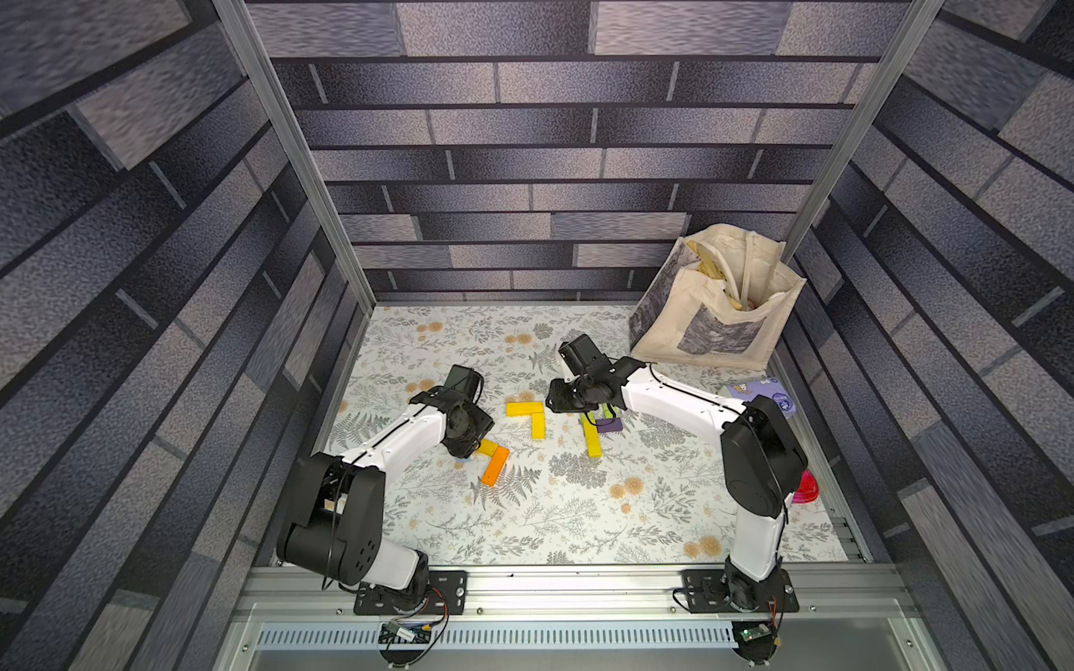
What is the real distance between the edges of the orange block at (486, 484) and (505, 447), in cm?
8.8
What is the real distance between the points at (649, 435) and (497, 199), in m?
0.686
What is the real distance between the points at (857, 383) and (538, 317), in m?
0.782
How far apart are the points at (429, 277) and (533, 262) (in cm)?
31.2
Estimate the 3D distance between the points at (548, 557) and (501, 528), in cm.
11.0
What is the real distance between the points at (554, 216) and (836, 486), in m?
0.932
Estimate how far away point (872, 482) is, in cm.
83.4
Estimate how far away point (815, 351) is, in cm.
101.1
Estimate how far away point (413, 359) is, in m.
1.115
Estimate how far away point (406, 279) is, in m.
1.208
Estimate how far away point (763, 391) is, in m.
0.969
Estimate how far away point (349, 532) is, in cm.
43.8
